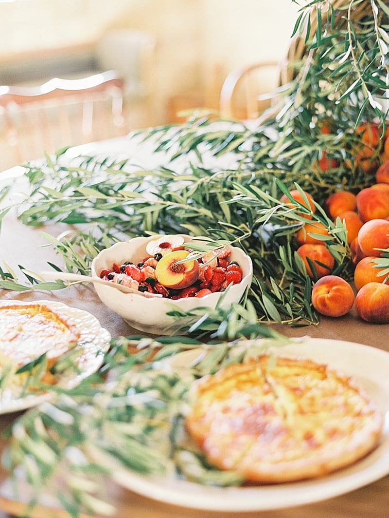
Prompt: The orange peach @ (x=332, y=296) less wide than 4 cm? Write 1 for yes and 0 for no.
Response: 0

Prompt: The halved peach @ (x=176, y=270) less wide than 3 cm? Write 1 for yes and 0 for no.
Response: 0

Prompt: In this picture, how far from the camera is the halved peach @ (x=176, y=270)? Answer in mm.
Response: 1437 mm from the camera.

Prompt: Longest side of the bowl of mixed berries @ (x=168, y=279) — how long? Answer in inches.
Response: 9.7 in, roughly.

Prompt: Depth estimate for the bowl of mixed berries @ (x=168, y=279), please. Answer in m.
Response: About 1.435 m from the camera.

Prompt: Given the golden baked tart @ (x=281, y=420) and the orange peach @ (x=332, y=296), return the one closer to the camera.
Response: The golden baked tart, I think.

